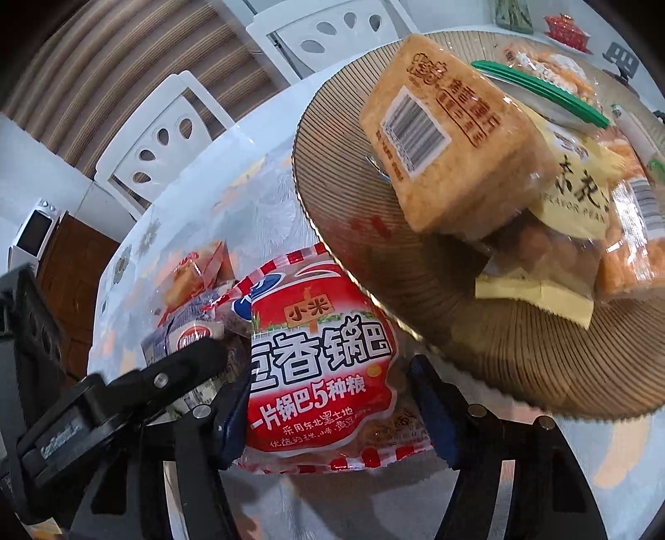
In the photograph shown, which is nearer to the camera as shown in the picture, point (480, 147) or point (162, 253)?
point (480, 147)

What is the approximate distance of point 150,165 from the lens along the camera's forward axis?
44.7 cm

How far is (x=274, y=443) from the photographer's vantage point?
0.079 meters

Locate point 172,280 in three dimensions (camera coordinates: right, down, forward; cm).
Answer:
(-12.0, -1.0, 16.3)

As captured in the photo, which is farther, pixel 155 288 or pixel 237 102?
pixel 237 102

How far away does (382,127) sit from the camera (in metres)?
0.091

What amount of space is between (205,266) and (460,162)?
0.536 feet

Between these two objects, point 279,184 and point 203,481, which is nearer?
point 203,481

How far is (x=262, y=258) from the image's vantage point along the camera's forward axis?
18.5 centimetres

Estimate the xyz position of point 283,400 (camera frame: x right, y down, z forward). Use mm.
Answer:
(-18, 37, 82)

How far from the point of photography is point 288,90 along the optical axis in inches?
12.99

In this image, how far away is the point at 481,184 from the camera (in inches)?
2.40

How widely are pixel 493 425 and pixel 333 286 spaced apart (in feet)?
0.262

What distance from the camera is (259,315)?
4.10 inches

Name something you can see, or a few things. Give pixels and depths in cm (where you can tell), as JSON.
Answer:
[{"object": "ribbed plate", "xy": [415, 299]}, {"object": "red packet", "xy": [320, 374], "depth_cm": 8.6}]

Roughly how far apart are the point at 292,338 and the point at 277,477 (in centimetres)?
10.4

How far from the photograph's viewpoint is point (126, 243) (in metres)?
0.404

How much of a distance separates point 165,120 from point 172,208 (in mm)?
303
